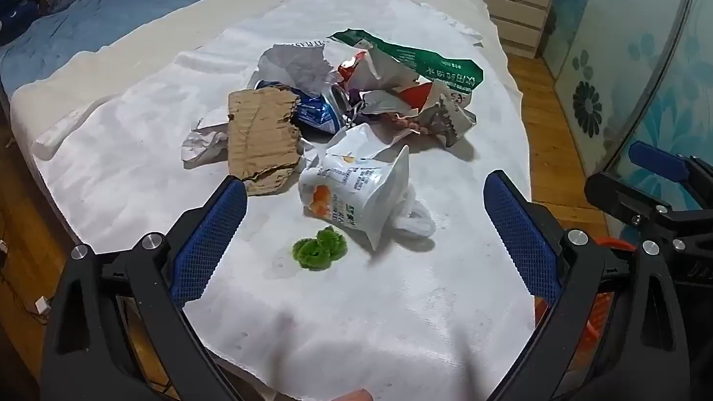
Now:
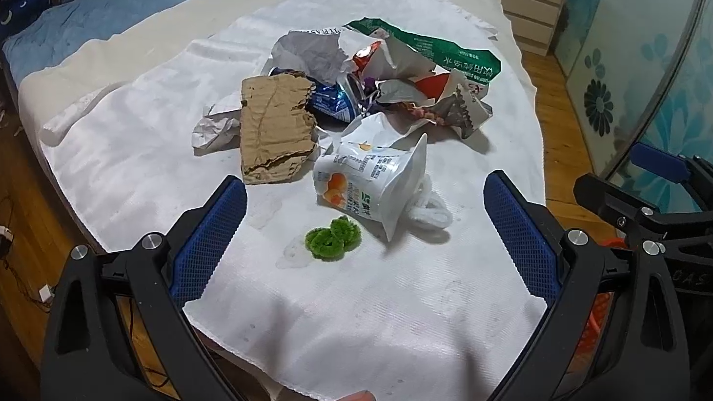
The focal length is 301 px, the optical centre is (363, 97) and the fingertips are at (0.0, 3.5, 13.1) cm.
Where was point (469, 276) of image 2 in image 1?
[453, 283]
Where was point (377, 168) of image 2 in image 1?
[360, 180]
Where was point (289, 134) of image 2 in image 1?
[275, 147]
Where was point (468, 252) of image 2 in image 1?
[451, 259]
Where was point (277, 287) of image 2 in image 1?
[266, 296]
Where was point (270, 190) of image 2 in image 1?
[257, 202]
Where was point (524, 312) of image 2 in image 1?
[508, 317]
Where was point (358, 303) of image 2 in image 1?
[344, 311]
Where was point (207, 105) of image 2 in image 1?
[195, 119]
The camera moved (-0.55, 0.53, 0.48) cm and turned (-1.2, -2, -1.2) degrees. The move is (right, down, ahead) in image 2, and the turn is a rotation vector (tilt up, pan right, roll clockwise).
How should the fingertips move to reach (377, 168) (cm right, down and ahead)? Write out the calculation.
Match in image 1: (360, 180)
Lens distortion: small
Corrected for the turn = (360, 180) rotated by (1.2, 2, 1.2) degrees = (369, 173)
Parallax in x = 369 − 377 = -8 px, too small to triangulate
Depth ≈ 17.9 cm
Right of the camera = (x − centre x) × depth / focal length = (377 − 363) × 17.9 / 301 = 0.8 cm
Down from the camera = (y − centre y) × depth / focal length = (168 − 97) × 17.9 / 301 = 4.2 cm
From the fingertips = (right, down, depth) − fingertips = (0.8, 4.2, 17.9) − (0.0, 3.5, 13.1) = (0.8, 0.7, 4.8) cm
Between the fingers? no
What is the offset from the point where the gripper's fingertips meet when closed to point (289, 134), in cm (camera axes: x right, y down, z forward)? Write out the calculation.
Match in image 1: (275, 147)
Lens distortion: small
Corrected for the turn = (275, 147) rotated by (1.2, 2, 1.2) degrees = (286, 138)
Parallax in y = 138 − 134 = 4 px, too small to triangulate
Depth ≈ 23.4 cm
Right of the camera ≈ -5.9 cm
Down from the camera ≈ 3.0 cm
From the fingertips = (right, down, depth) − fingertips = (-5.9, 3.0, 23.4) − (0.0, 3.5, 13.1) = (-5.9, -0.5, 10.3) cm
Between the fingers? no
